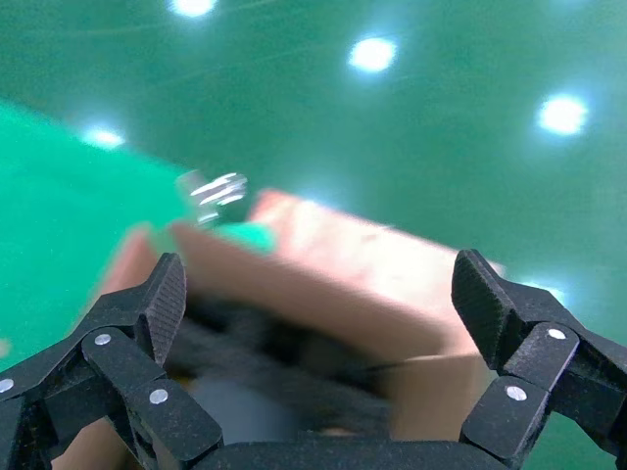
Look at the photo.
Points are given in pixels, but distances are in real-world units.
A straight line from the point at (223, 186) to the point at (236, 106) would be 11.2 cm long.
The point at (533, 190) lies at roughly 54.5 cm from the camera.
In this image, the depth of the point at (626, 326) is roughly 51.2 cm.
